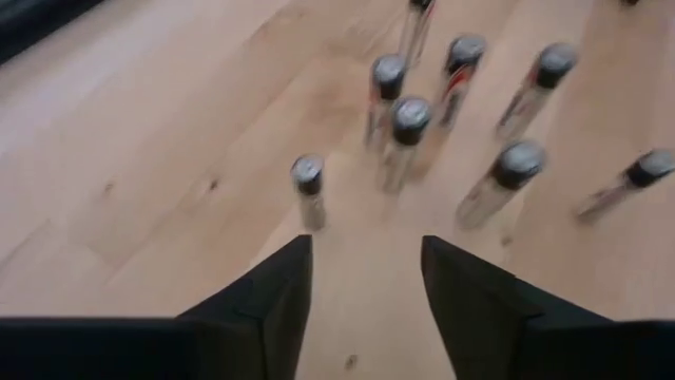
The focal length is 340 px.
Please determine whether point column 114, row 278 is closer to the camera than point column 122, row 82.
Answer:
yes
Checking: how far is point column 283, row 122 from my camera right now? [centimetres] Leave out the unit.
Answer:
19.1
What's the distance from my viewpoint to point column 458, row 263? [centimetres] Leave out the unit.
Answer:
8.4
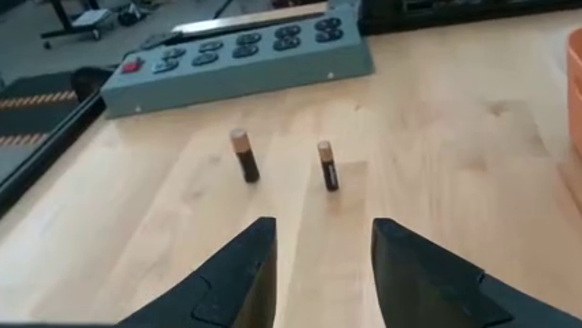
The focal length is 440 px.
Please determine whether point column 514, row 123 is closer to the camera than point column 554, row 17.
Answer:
yes
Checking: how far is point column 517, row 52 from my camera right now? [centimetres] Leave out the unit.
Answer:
49.6
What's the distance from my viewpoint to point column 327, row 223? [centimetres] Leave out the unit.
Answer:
33.7
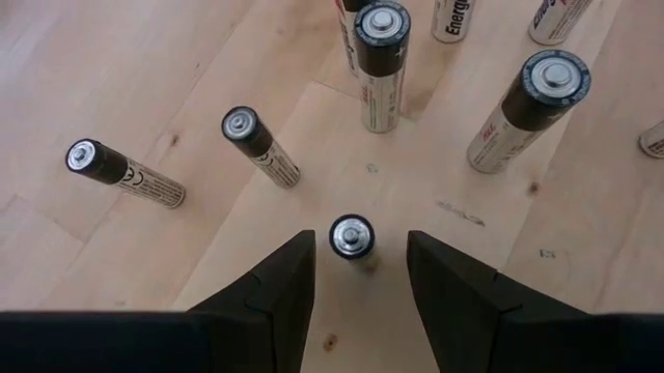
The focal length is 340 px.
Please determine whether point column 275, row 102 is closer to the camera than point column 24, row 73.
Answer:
yes
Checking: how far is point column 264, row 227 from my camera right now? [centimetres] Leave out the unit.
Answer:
12.6
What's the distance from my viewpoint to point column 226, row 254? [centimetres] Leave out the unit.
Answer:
12.5
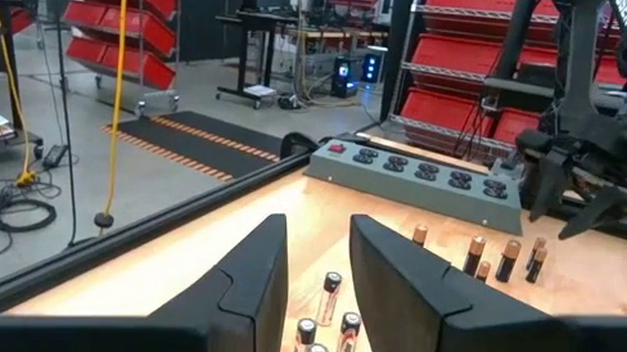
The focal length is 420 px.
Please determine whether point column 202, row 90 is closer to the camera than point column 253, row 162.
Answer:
no
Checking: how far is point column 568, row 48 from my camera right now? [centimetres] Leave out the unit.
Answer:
66.6
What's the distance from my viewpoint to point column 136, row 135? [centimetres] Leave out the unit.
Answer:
334.7
